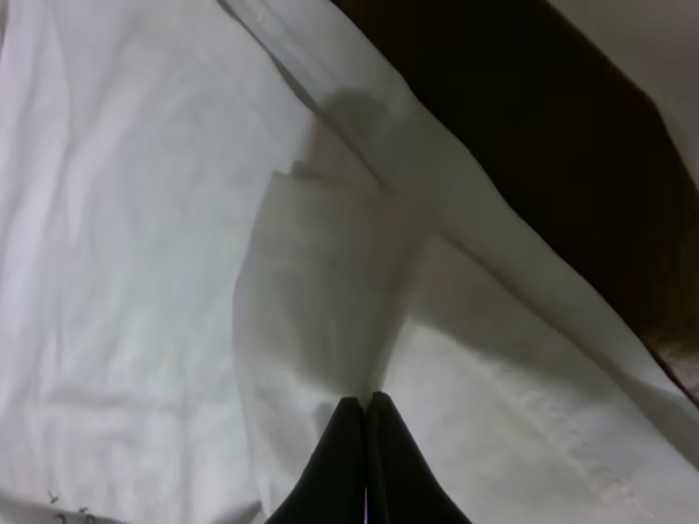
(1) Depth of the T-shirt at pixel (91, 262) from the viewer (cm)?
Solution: 19.7 cm.
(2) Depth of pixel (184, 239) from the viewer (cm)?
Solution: 16.3 cm.
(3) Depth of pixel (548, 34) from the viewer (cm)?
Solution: 9.2 cm.
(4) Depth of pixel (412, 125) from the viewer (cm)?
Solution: 11.1 cm.
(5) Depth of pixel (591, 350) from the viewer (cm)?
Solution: 10.1 cm.
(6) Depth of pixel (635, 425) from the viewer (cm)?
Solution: 10.0 cm.
